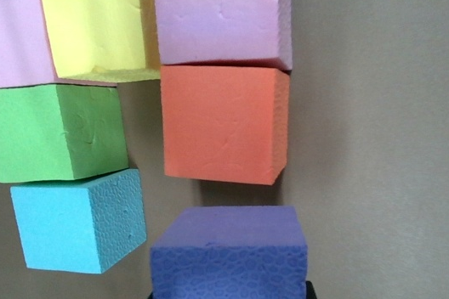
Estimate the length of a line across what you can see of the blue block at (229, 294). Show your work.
True span ≈ 5.8 cm
Opposite edges: (154, 294), (304, 294)
Span in pixels = 304 - 154 = 150 px
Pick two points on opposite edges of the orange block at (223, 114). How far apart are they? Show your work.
True span ≈ 5.8 cm
Opposite edges: (221, 180), (225, 66)
Span in pixels = sqrt((225 - 221)^2 + (180 - 66)^2) = 114 px
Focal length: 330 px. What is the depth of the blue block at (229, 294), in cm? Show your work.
Depth = focal length * true span / span in pixels = 330 * 5.8 / 150 = 12.8 cm
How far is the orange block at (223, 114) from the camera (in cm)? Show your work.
Depth = focal length * true span / span in pixels = 330 * 5.8 / 114 = 16.8 cm
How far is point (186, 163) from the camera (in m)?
0.180
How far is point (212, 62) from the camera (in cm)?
16.6
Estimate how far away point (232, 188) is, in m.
0.239
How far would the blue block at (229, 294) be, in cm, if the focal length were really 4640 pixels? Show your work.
Depth = focal length * true span / span in pixels = 4640 * 5.8 / 150 = 179.4 cm
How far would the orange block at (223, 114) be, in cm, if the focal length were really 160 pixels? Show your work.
Depth = focal length * true span / span in pixels = 160 * 5.8 / 114 = 8.1 cm
